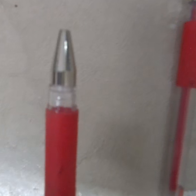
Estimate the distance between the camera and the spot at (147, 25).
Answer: 13.1cm
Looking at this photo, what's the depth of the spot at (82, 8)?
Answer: 13.1cm
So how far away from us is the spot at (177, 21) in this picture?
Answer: 13.1cm
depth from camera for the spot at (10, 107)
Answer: 13.6cm
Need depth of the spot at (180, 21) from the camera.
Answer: 13.1cm
